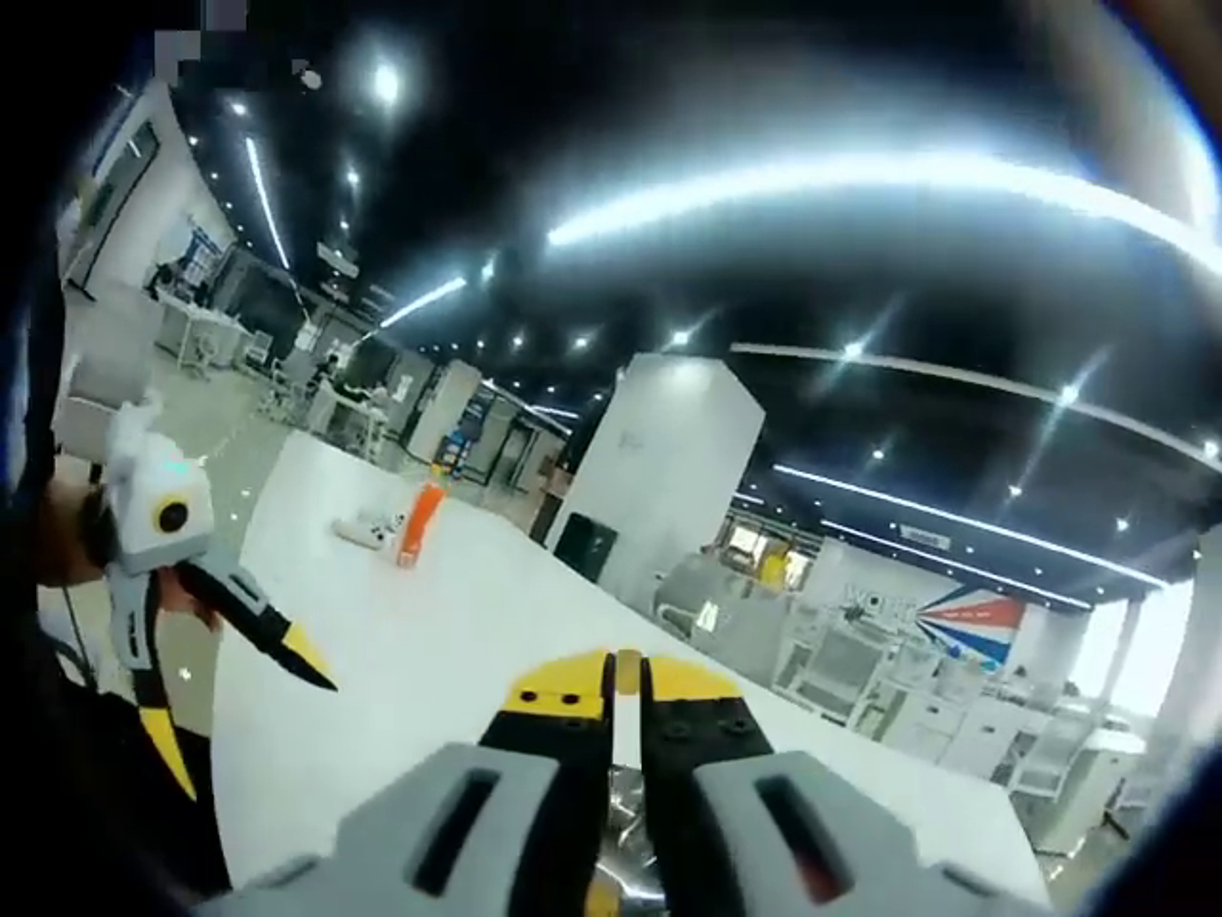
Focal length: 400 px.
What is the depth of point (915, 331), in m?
2.196
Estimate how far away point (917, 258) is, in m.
1.689
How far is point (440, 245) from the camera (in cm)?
372.7
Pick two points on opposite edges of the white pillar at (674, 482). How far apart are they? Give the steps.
True span ≈ 144.6 cm
Edges: (592, 443), (726, 508)
Apparent span = √((726 - 592)² + (508 - 443)²) = 149 px
